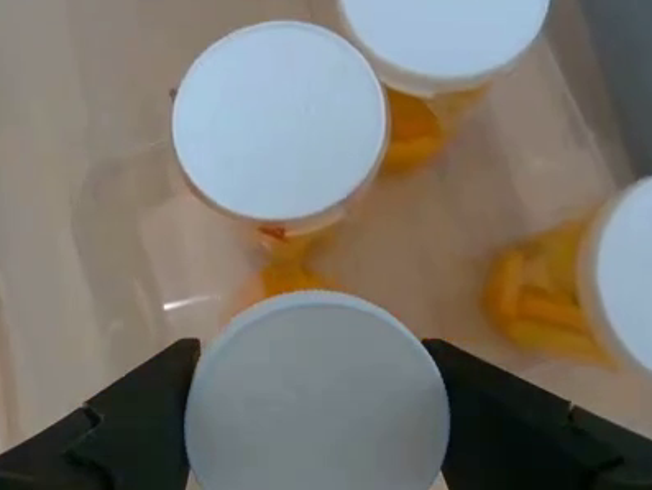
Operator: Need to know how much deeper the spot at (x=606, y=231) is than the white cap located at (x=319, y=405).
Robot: 27 millimetres
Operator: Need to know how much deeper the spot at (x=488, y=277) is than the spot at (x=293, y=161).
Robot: 71 millimetres
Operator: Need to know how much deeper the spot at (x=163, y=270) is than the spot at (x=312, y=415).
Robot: 92 millimetres
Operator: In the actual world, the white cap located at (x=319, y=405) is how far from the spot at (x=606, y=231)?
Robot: 69 millimetres
